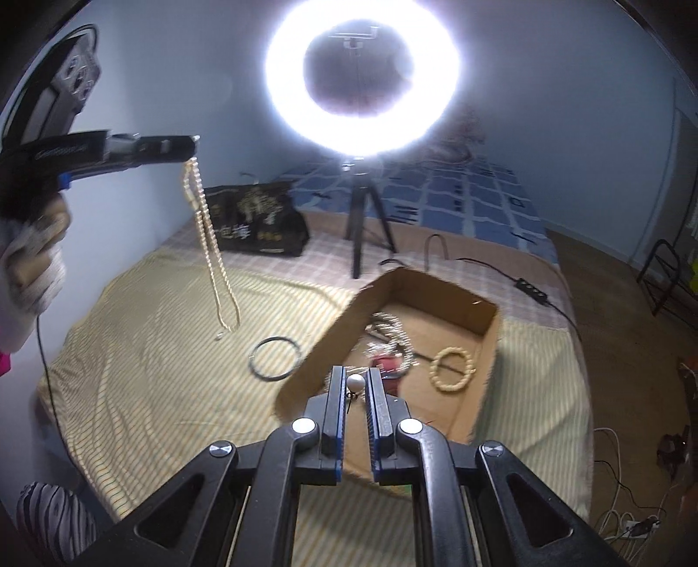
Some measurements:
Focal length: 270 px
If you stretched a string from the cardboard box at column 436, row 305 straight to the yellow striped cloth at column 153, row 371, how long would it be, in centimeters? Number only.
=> 44.6
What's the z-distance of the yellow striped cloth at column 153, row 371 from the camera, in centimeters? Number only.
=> 32.4
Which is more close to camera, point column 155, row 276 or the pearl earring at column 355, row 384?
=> pearl earring at column 355, row 384
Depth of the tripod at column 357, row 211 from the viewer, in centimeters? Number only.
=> 43.5
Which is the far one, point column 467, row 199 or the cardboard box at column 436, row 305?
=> point column 467, row 199
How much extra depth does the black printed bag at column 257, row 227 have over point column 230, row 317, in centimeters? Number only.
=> 9.3
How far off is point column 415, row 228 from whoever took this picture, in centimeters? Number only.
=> 59.5
